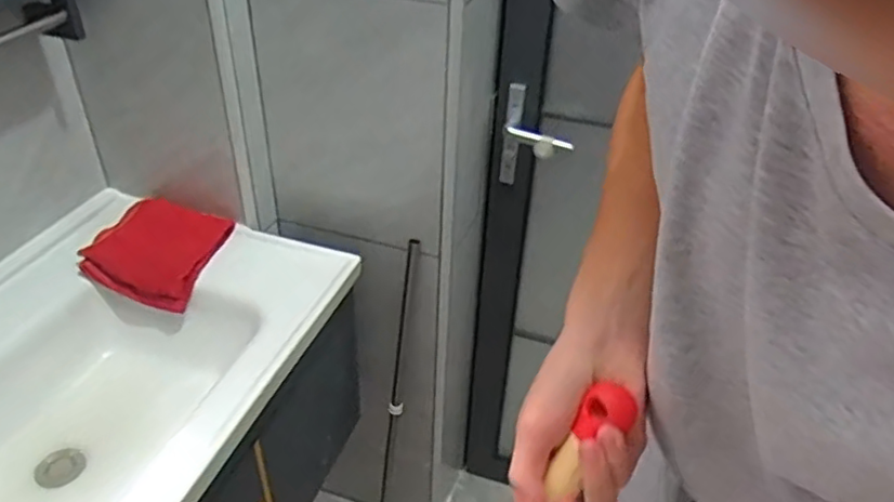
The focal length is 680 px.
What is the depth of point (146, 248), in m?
1.010
